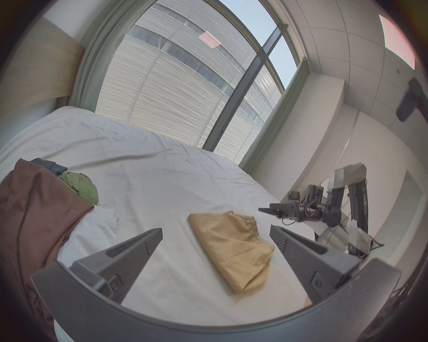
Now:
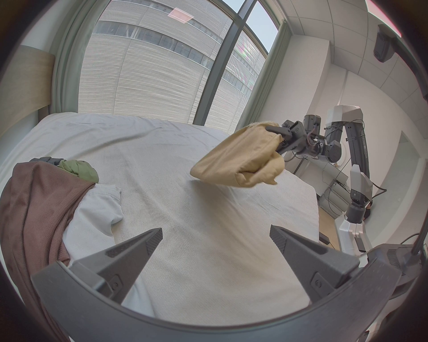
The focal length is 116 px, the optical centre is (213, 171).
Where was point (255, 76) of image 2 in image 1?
[269, 109]
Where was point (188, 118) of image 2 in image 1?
[200, 138]
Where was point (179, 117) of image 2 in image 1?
[191, 136]
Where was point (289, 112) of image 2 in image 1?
[299, 150]
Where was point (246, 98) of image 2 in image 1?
[259, 129]
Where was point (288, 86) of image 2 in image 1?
[300, 121]
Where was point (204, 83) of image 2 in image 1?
[221, 108]
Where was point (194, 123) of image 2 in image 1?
[205, 145]
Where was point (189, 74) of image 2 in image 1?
[208, 98]
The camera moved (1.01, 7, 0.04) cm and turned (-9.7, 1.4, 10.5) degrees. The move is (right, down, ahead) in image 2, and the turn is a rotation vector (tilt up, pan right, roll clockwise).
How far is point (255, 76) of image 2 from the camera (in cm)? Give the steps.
Match in image 1: (269, 109)
Lens distortion: too large to triangulate
Estimated depth ≈ 150.8 cm
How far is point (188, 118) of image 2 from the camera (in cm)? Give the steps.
Match in image 1: (200, 138)
Lens distortion: small
Corrected for the turn = (200, 138) rotated by (9.7, -1.4, -10.5) degrees = (188, 119)
Shift in y = 119 − 118 = 1 px, too small to triangulate
Estimated depth ≈ 138.4 cm
